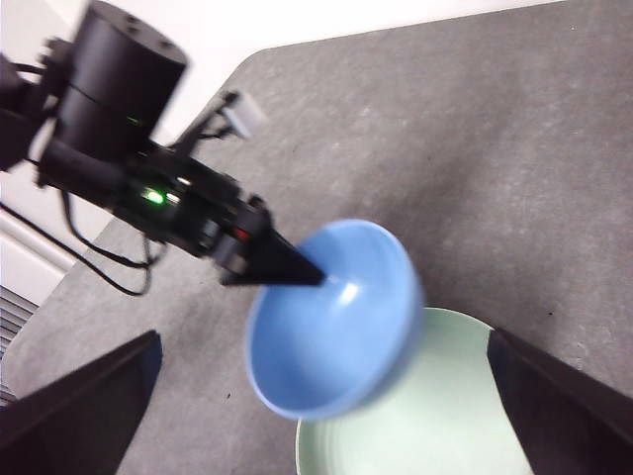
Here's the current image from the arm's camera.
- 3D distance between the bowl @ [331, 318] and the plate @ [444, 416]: 4.6 in
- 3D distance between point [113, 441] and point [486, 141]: 19.5 in
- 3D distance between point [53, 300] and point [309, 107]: 21.1 in
